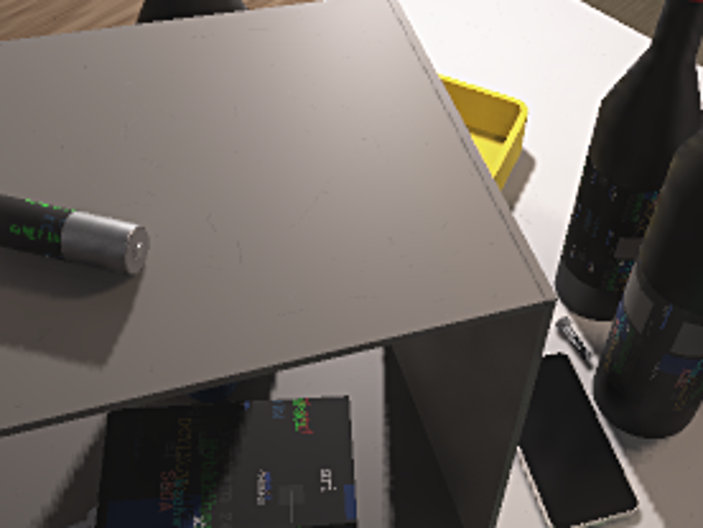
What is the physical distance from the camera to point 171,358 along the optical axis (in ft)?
1.16

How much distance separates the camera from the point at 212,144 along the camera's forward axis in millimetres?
437

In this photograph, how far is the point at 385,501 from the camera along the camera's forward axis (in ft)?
2.04

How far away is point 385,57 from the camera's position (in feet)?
1.58

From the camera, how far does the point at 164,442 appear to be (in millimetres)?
590

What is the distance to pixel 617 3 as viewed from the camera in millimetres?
2310

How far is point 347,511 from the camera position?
1.809ft

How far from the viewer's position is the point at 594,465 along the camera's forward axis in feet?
2.08

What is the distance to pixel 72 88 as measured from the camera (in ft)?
1.52
